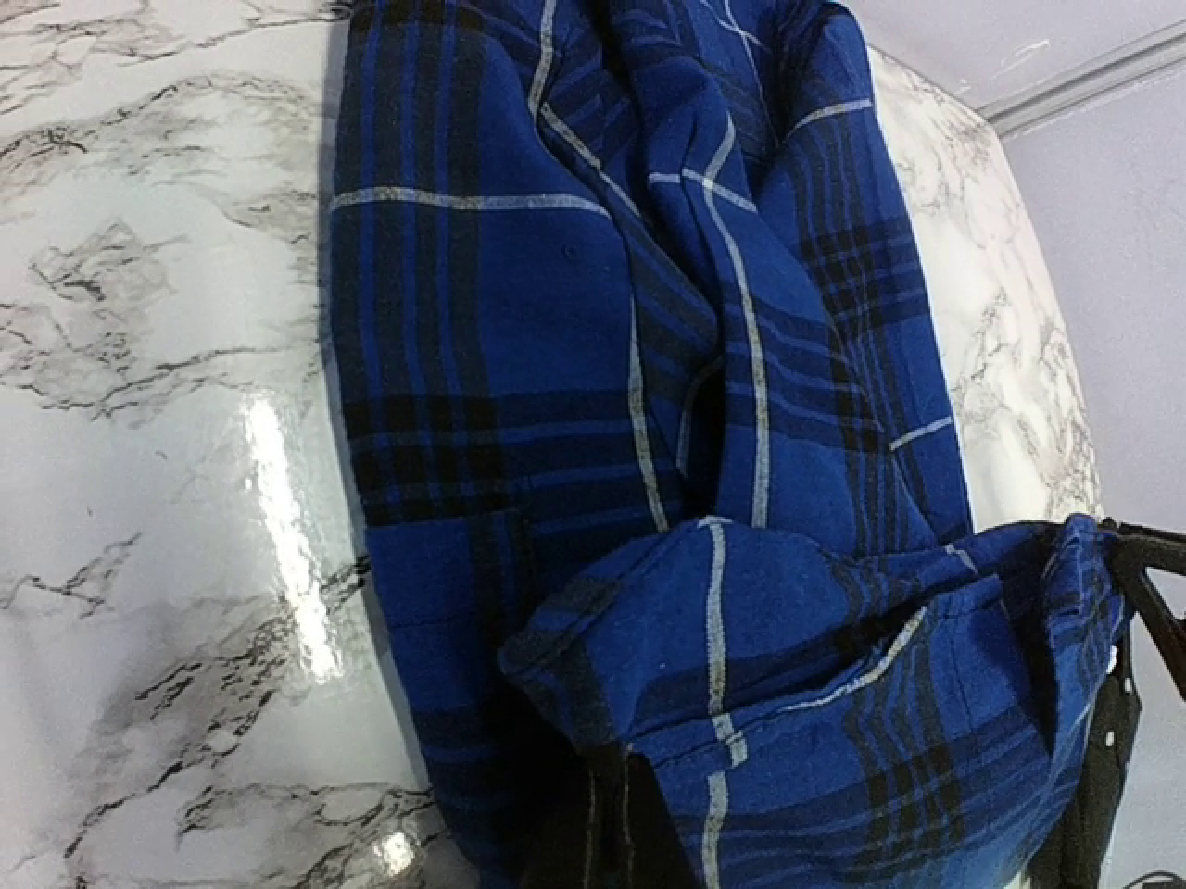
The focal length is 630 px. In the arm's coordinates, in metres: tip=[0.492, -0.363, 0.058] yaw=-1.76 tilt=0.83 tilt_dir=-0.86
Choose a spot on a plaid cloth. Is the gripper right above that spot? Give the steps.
Plaid cloth: pixel (632, 313)
Going straight down, the gripper lands at: (547, 752)
Error right in the image ≈ 0.021 m
Error up in the image ≈ 0.092 m
Image right, in the arm's axes = (cos(yaw), sin(yaw)) = (cos(-1.76), sin(-1.76)) = (-0.188, -0.982)
Image up, in the arm's axes = (-sin(yaw), cos(yaw)) = (0.982, -0.188)
Move = error right × image right + error up × image up = 0.021 × (-0.188, -0.982) + 0.092 × (0.982, -0.188) = (0.086, -0.038) m
Target = tip + move = (0.492, -0.363) + (0.086, -0.038) = (0.578, -0.401) m
Length of the move = √(0.086² + (-0.038)²) = 0.094 m
Lined up (within 0.02 m)? 0.094 ≥ 0.02, so no
